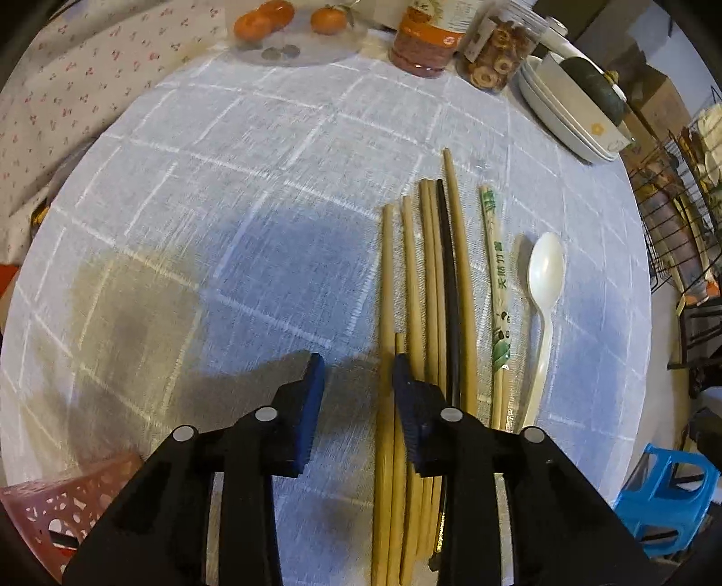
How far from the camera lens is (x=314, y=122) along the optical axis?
158 mm

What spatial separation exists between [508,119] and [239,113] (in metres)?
0.247

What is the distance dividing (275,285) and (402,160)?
0.112m

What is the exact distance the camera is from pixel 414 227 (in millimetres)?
153

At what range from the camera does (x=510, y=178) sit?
184 millimetres

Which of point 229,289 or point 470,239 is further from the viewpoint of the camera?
point 470,239

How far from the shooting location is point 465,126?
188 millimetres

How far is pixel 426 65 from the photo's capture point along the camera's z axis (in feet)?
0.609

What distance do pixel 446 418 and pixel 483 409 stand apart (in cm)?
8.0

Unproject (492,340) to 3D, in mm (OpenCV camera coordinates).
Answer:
(78, 27, 149)

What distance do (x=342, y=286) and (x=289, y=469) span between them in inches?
3.55

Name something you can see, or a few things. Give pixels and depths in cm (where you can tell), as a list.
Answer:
- white plastic spoon [546,270]: 16.0 cm
- pink perforated basket [54,509]

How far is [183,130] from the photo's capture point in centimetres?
13.8

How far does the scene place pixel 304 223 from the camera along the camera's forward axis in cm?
14.0

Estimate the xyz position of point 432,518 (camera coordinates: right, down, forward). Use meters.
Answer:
(0.039, 0.122, 0.112)

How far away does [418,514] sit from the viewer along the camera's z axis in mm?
111

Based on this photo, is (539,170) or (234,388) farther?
(539,170)
